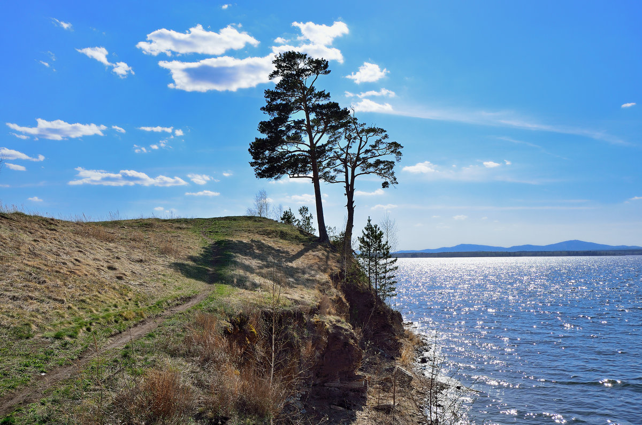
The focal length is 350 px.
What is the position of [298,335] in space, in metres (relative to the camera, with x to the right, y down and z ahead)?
(-0.84, 4.65, 13.18)

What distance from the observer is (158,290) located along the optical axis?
1540 centimetres

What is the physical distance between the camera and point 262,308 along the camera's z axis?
13.8 metres

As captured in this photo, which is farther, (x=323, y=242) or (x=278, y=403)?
(x=323, y=242)

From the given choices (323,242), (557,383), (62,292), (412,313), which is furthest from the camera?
(412,313)

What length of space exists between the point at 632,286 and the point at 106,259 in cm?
9180

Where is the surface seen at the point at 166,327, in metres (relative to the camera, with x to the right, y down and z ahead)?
(-4.96, 3.71, 11.19)

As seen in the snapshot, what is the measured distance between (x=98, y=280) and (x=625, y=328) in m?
42.0

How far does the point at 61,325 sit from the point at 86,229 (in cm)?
1396

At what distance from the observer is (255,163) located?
33.1 m

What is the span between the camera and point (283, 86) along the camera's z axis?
32781mm

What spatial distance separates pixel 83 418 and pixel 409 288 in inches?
2915

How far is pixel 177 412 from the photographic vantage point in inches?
273

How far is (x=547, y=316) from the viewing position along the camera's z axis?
39188mm

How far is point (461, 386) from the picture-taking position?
18.5 metres

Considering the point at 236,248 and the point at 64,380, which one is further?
the point at 236,248

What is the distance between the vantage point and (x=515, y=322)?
36.0m

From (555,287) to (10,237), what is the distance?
3297 inches

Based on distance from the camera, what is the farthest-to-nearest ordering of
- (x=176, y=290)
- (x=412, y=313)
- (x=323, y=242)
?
(x=412, y=313) → (x=323, y=242) → (x=176, y=290)

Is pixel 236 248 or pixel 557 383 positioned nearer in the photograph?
pixel 557 383

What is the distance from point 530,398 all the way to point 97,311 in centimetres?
1975

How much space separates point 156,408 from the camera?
685cm

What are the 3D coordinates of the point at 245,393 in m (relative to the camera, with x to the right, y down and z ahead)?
(-1.86, 4.48, 8.63)
